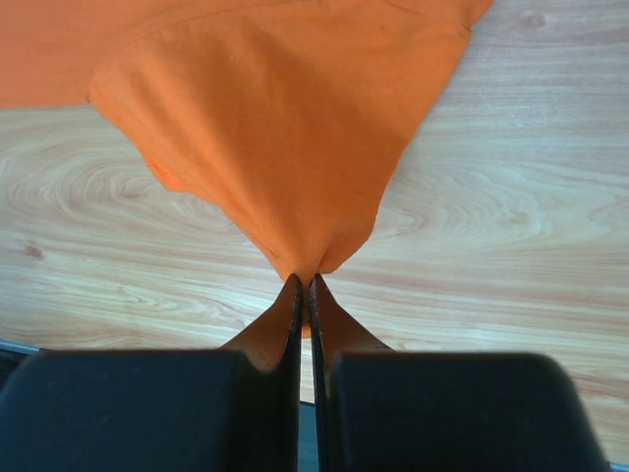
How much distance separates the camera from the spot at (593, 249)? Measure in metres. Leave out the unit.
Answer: 0.190
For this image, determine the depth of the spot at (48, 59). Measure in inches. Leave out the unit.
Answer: 8.7
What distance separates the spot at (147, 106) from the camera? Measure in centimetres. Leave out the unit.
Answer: 20.5
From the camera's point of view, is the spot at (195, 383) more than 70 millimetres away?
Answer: No
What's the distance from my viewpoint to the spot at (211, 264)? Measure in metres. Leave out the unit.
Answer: 0.265
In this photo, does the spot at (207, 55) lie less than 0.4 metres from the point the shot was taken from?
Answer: Yes
